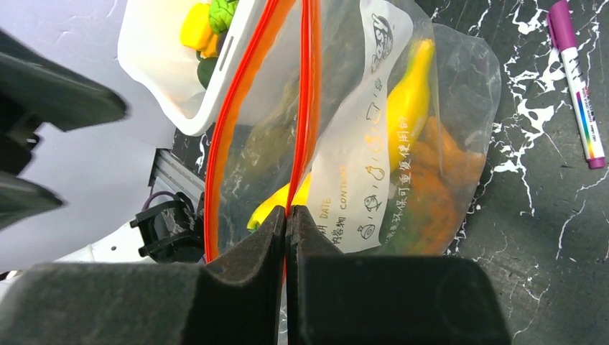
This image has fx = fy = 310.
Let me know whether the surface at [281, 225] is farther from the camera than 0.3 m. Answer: Nope.
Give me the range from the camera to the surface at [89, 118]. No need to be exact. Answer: 0.16 m.
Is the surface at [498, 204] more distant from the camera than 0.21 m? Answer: Yep.
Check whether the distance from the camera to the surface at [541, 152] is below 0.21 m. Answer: Nope.
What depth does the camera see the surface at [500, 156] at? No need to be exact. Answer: 0.29 m.
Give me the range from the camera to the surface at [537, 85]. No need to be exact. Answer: 0.27 m.
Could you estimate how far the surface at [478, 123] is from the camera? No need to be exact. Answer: 0.29 m.
